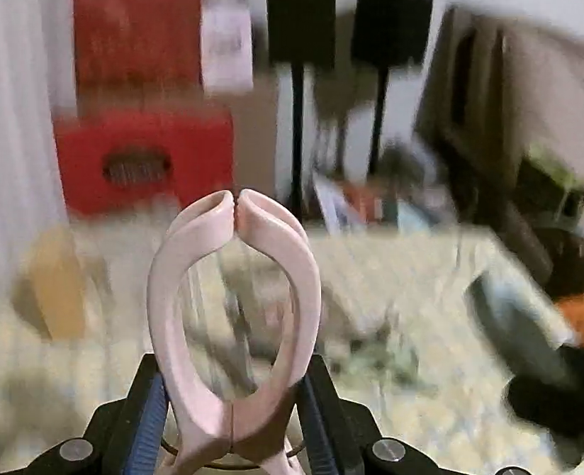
Between pixel (x=114, y=198) and pixel (x=33, y=166), which is further from where the shot was taken? Format: JSON
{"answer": "pixel (x=114, y=198)"}
Checking: how far is pixel (x=259, y=135) from my camera right now, in millimetres? Format: JSON
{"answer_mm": 799}
Camera-to-pixel (x=360, y=306) range, in millimetres? Format: JSON
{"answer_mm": 426}
How far is pixel (x=556, y=242) from me, looking through this camera, in millimetres? Format: JSON
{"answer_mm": 638}
Looking at this photo, would you say pixel (x=124, y=188) is nearer to the camera than pixel (x=508, y=101)? Format: JSON
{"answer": true}
